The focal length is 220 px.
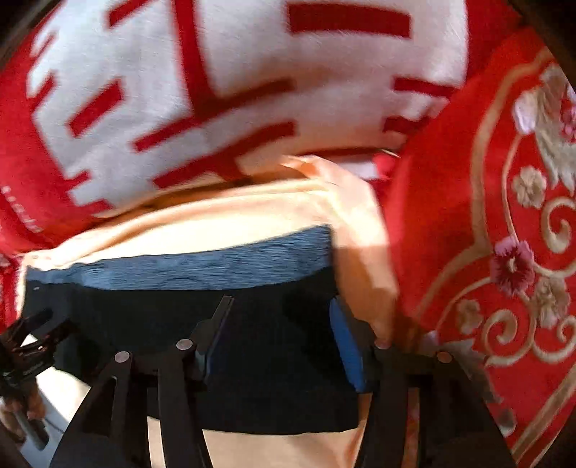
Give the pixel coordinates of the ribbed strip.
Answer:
[216, 263]

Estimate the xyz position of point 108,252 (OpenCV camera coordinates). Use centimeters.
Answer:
(-22.7, 0.9, 22.2)

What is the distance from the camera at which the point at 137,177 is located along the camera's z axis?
160 millimetres

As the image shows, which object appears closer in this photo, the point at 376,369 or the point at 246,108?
the point at 376,369

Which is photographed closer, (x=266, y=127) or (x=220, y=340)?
(x=220, y=340)

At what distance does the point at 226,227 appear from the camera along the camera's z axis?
195mm

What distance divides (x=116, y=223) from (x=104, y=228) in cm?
2.9

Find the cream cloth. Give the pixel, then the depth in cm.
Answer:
[234, 223], 19.5 cm

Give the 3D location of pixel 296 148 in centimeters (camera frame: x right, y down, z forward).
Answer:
(1.1, -8.0, 17.0)

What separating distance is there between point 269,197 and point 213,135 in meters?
0.074

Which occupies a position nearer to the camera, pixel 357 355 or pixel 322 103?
pixel 357 355

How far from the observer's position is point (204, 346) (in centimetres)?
7.3

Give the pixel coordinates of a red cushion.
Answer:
(450, 216)

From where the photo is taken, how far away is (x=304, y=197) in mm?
189

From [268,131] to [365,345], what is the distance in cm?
15.0

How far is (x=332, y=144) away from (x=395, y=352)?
0.161 meters

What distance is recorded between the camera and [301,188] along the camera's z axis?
190 mm

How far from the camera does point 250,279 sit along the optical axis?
0.172m

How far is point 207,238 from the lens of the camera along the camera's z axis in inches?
7.76

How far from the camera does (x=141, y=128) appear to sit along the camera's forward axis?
119mm
